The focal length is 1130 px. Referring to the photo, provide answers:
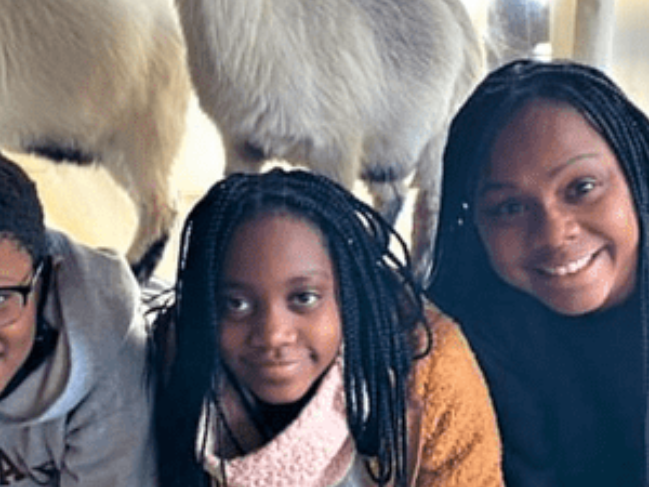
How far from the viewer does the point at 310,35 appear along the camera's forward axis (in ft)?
4.05

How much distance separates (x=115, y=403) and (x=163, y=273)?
0.50 meters

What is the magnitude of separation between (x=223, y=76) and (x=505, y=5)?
54cm

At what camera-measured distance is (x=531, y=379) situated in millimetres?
1042

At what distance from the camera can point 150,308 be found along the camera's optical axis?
116 cm

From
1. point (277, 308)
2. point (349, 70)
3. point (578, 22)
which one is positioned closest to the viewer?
point (277, 308)

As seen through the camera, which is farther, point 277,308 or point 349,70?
point 349,70

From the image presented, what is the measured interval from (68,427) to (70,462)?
0.11 ft

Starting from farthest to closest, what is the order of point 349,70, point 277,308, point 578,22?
point 578,22 → point 349,70 → point 277,308

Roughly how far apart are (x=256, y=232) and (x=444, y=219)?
0.74ft

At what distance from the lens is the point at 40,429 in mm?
990

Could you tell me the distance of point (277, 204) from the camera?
0.93 metres

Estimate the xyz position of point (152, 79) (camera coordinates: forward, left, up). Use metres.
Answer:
(1.30, 0.20, 0.19)

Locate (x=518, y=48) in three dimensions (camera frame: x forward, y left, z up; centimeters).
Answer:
(155, -26, 27)

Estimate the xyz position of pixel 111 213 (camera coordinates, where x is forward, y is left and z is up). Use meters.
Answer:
(1.63, 0.31, 0.04)

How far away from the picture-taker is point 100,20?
1284 millimetres

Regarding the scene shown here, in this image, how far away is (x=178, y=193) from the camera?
1376mm

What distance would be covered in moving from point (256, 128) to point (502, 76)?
306mm

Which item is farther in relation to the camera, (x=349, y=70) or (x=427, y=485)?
(x=349, y=70)

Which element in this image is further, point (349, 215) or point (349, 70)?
point (349, 70)

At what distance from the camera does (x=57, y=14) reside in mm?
1270

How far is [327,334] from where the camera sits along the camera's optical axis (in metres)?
0.93

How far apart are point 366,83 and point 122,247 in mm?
535
